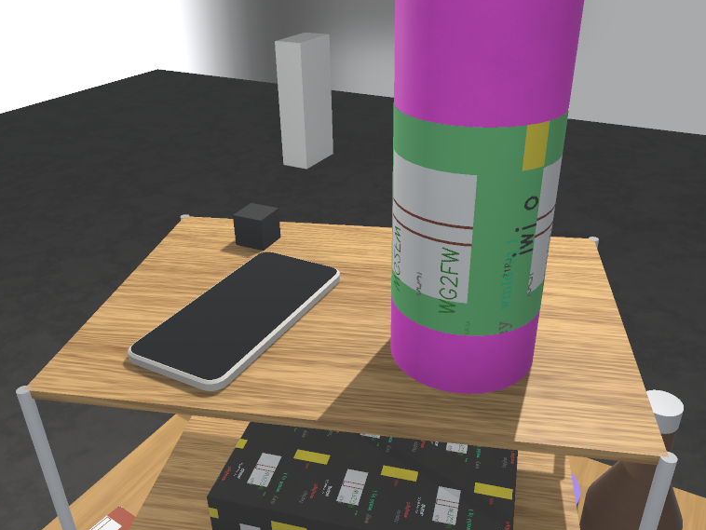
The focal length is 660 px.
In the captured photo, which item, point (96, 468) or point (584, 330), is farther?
point (96, 468)

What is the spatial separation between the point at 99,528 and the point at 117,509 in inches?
1.13

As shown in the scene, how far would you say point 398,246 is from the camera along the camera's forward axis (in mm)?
362

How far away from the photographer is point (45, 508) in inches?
67.09

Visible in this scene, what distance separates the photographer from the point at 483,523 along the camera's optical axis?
17.99 inches

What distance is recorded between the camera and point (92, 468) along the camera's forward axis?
5.977 ft

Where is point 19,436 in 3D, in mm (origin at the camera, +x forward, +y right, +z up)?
(1939, -991, -509)

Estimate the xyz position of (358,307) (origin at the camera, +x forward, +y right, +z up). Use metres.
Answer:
(0.456, 0.004, -0.030)

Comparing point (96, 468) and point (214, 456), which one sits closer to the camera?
point (214, 456)

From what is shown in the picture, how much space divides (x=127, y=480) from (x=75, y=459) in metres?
1.170

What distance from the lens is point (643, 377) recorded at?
2136 mm

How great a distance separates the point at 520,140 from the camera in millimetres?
305

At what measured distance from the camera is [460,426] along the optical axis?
352mm

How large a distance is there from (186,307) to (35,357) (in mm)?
2112

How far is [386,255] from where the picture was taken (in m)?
0.524

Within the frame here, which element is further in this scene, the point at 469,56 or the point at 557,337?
the point at 557,337

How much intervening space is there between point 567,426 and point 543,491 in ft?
0.772
